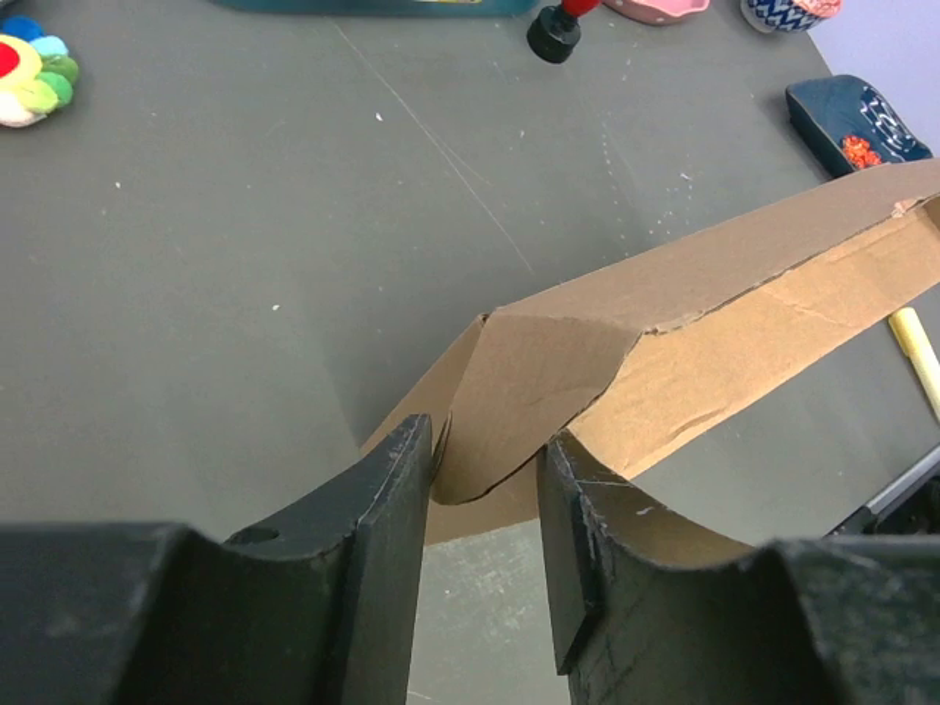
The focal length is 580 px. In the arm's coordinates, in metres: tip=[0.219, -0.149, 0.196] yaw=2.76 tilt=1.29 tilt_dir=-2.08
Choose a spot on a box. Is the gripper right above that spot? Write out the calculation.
Box: pixel (611, 378)
Spot straight below the gripper: (480, 427)
Error right in the picture ≈ 0.015 m
Error up in the picture ≈ 0.004 m
Picture right, in the arm's axes = (cos(yaw), sin(yaw)) = (cos(2.76), sin(2.76)) = (-0.928, 0.372)
Picture up, in the arm's axes = (-sin(yaw), cos(yaw)) = (-0.372, -0.928)
Move = error right · picture right + error up · picture up = 0.015 · (-0.928, 0.372) + 0.004 · (-0.372, -0.928) = (-0.015, 0.002) m
New position = tip + move = (0.219, -0.149) + (-0.015, 0.002) = (0.204, -0.147) m
Length of the move = √((-0.015)² + 0.002²) = 0.015 m
Lined up (within 0.02 m)? 0.015 < 0.02, so yes
